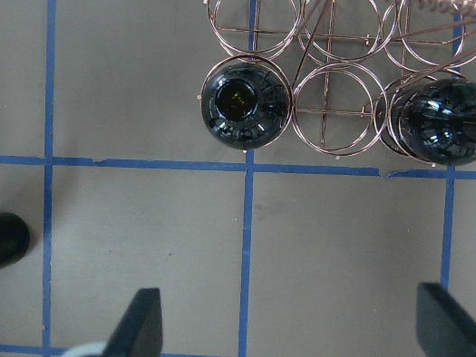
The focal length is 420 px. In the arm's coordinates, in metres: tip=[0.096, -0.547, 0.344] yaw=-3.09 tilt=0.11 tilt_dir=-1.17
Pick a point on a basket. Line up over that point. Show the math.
Basket: pixel (344, 41)
Spot straight below the gripper: (277, 191)
Error right in the picture ≈ 0.080 m
Error up in the picture ≈ 0.176 m
Picture right, in the arm's axes = (cos(yaw), sin(yaw)) = (cos(-3.09), sin(-3.09)) = (-0.999, -0.052)
Picture up, in the arm's axes = (-sin(yaw), cos(yaw)) = (0.052, -0.999)
Move = error right × picture right + error up × picture up = 0.080 × (-0.999, -0.052) + 0.176 × (0.052, -0.999) = (-0.071, -0.180) m
Target = tip + move = (0.096, -0.547) + (-0.071, -0.180) = (0.025, -0.727) m
Length of the move = √((-0.071)² + (-0.180)²) = 0.193 m
Lined up before the move (within 0.02 m)? 0.193 ≥ 0.02, so no
